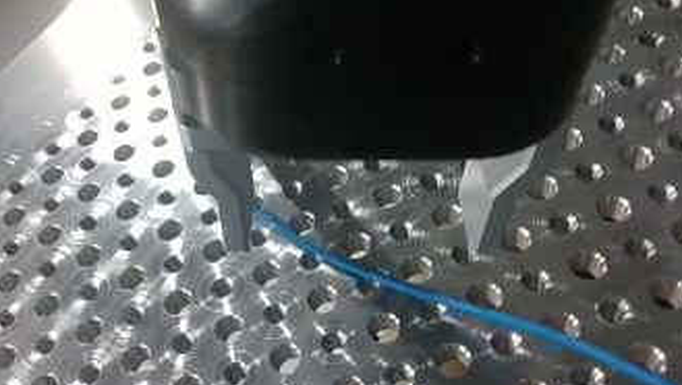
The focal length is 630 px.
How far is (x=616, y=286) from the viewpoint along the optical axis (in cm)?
16.7

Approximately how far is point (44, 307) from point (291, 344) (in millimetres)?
85

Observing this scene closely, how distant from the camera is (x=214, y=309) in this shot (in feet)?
0.61

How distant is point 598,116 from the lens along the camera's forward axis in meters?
0.20

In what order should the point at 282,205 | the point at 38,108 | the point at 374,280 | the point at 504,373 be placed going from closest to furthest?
the point at 504,373 < the point at 374,280 < the point at 282,205 < the point at 38,108

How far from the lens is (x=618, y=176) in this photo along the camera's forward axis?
187 mm

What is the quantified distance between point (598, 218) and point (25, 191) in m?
0.20

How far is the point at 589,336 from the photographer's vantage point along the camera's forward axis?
0.16m

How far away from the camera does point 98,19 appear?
28.8 cm

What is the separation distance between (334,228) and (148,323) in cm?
6.4

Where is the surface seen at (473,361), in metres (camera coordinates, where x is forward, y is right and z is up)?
(0.162, 0.034, -0.043)

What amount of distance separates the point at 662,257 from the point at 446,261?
2.17 inches

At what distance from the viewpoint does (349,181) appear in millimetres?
204

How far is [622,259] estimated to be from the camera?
17.1cm

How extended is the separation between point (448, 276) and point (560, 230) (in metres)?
0.03

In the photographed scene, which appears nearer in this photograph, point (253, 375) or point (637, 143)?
point (253, 375)

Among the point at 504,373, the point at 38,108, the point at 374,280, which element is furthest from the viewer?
the point at 38,108

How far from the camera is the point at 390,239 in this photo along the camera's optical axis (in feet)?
0.62

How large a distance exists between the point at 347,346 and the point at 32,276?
0.11 metres

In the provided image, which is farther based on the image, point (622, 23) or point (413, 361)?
point (622, 23)

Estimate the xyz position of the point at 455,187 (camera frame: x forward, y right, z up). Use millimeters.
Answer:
(196, 35, 2)

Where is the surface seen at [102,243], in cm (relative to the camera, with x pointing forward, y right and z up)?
(20.9, -8.0, -1.7)

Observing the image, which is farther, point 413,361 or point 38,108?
point 38,108
